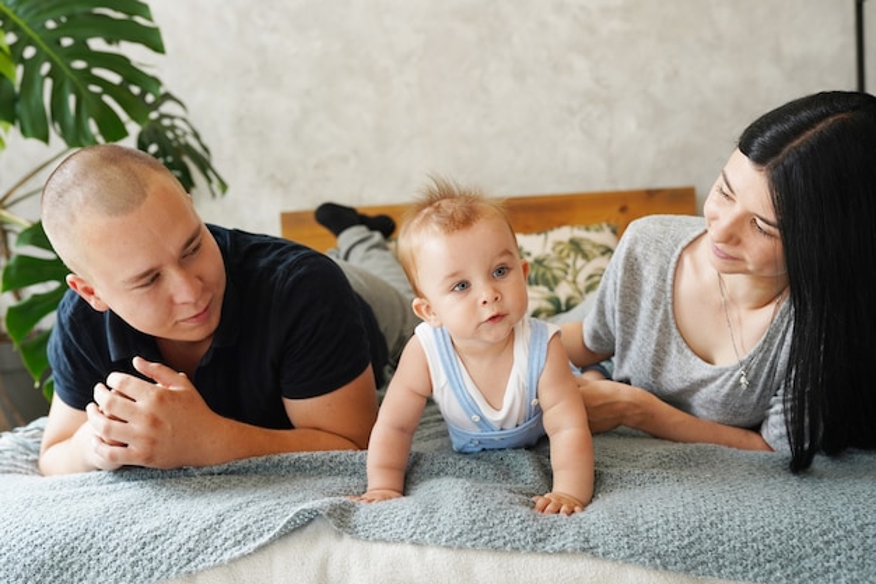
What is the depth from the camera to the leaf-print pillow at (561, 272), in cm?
251.8
